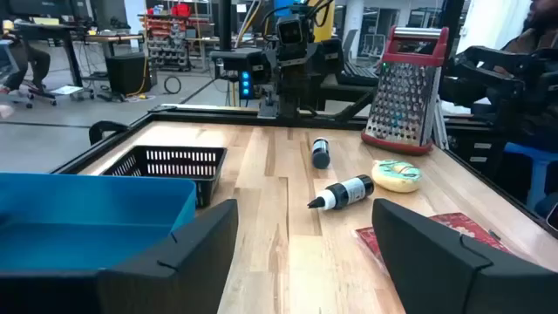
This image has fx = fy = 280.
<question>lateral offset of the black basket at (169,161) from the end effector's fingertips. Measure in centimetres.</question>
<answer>left 19.8</answer>
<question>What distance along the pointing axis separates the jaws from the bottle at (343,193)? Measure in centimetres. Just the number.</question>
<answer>26.9</answer>
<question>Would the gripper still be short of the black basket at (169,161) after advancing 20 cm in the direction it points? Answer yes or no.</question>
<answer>yes</answer>
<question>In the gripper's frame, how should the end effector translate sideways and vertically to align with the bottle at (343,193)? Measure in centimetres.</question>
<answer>right 7.9, down 12.8</answer>
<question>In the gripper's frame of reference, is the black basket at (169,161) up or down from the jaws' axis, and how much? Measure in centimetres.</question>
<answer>down 10.8</answer>
